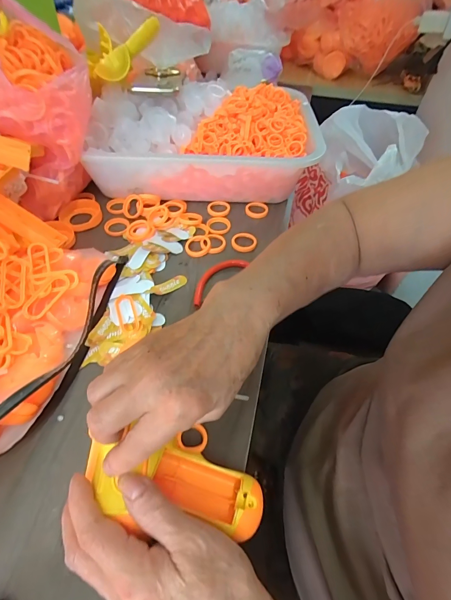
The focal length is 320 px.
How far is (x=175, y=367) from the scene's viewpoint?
18.3 centimetres

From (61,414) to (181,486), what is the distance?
0.433 ft

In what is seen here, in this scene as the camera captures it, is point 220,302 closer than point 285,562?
Yes

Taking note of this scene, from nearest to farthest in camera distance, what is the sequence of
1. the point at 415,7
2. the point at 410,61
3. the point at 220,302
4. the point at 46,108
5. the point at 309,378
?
the point at 220,302
the point at 46,108
the point at 309,378
the point at 415,7
the point at 410,61

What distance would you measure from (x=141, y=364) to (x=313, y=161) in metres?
0.372

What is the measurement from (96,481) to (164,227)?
336 mm

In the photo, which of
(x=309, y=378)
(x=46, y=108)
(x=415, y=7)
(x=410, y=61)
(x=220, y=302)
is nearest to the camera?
(x=220, y=302)

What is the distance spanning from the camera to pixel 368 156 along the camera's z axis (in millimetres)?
555

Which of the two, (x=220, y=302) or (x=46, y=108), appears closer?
(x=220, y=302)

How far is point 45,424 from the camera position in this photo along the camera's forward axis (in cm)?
28.2

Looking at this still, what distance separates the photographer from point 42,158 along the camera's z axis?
0.400 metres

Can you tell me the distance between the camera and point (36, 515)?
23.7 centimetres

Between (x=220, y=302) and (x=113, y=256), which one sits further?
(x=113, y=256)

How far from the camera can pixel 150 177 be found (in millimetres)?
455

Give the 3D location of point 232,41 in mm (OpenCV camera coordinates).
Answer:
(18, -643, 783)

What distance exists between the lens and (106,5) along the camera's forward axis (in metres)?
0.467

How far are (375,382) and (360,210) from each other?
0.526ft

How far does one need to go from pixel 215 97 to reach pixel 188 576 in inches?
23.35

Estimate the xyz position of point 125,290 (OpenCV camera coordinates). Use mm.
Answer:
(-117, -12, 371)

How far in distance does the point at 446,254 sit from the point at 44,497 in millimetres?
368

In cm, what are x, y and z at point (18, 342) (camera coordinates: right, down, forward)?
(-19.1, 4.0, 29.1)

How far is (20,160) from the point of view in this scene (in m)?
0.336

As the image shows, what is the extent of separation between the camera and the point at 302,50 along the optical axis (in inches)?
34.39
